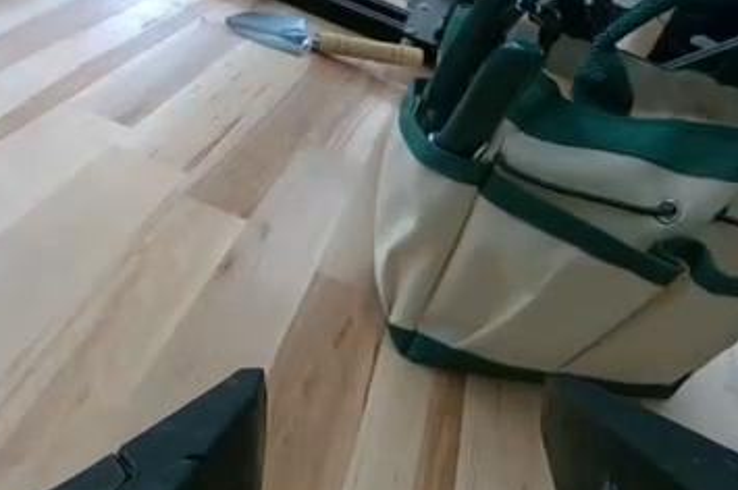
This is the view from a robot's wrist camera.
How should I move, left or right, to get my gripper in line with the bag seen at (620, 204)?
right

How much further along its pointing direction must the tool tip go to reach the level of the bag? I need it in cm.
approx. 15.0 cm

